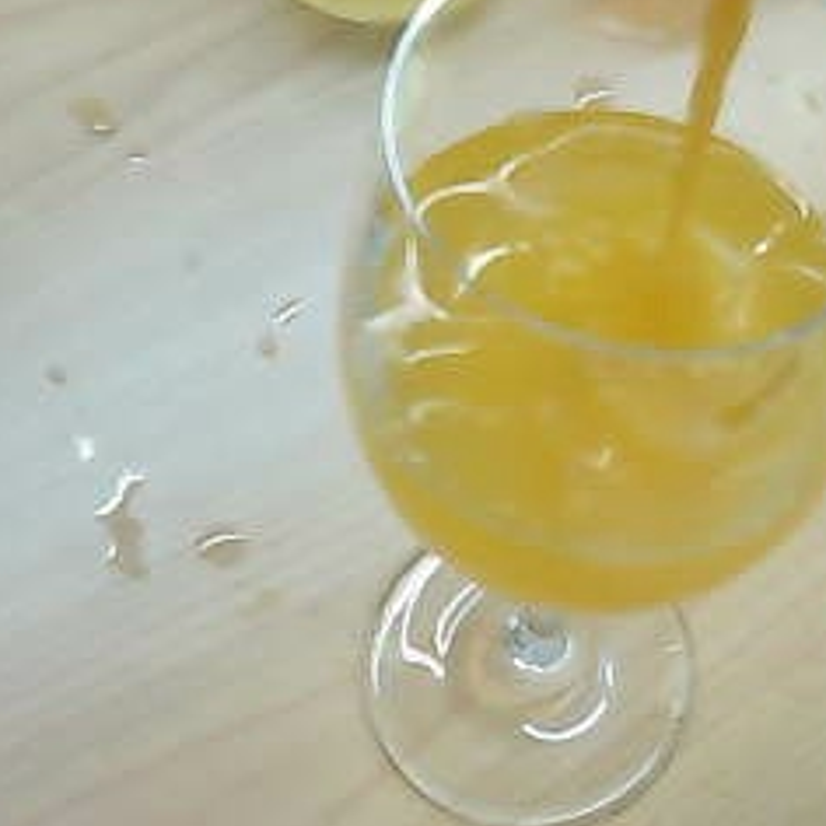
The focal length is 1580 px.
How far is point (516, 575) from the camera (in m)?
0.21
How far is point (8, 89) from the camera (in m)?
0.42
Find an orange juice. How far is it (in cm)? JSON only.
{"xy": [586, 404], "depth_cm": 19.6}
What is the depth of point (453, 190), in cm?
21.4
